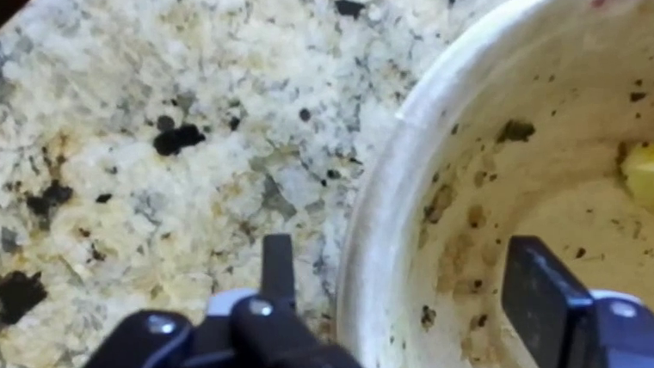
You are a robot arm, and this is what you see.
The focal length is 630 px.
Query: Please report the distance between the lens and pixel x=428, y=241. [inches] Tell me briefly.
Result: 8.2in.
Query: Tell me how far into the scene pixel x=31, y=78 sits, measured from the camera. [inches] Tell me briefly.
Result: Pixel x=31, y=78 sits about 8.5in away.
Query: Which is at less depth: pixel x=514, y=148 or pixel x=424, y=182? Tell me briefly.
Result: Should be pixel x=424, y=182.
